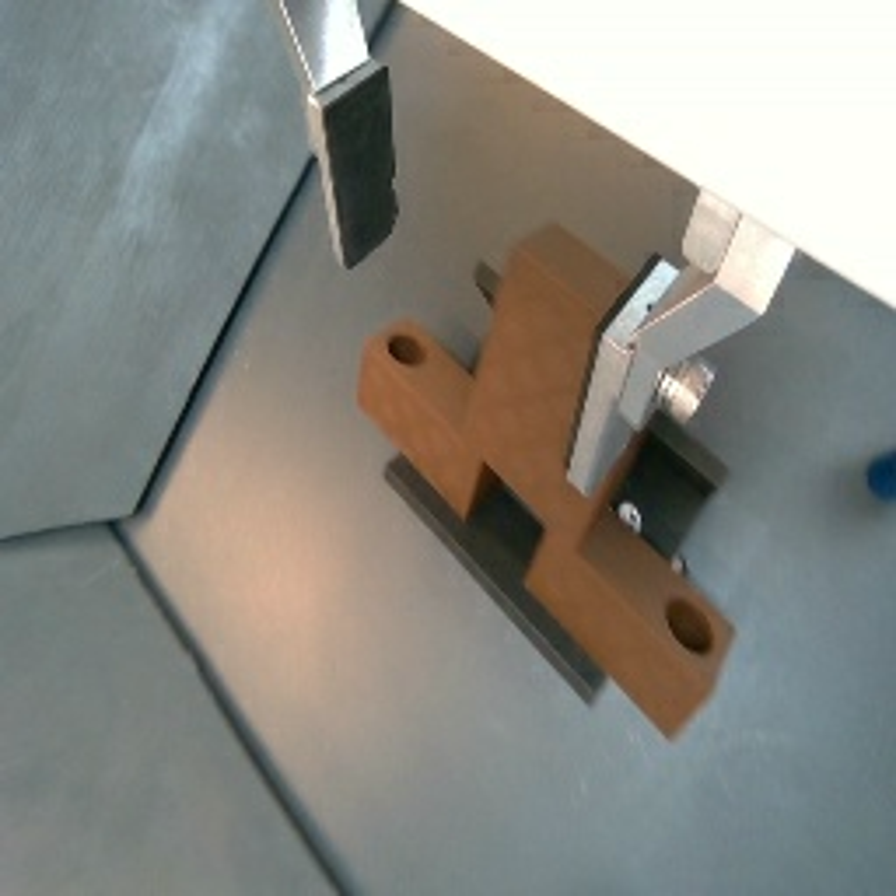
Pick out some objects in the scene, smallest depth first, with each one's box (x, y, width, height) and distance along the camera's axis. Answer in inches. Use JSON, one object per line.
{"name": "brown plastic block", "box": [466, 228, 160, 311], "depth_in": 7.2}
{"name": "brown plastic block", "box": [525, 511, 207, 227], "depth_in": 7.9}
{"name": "blue plastic object", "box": [868, 452, 28, 48], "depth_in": 8.3}
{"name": "brown plastic block", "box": [357, 322, 137, 196], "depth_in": 9.7}

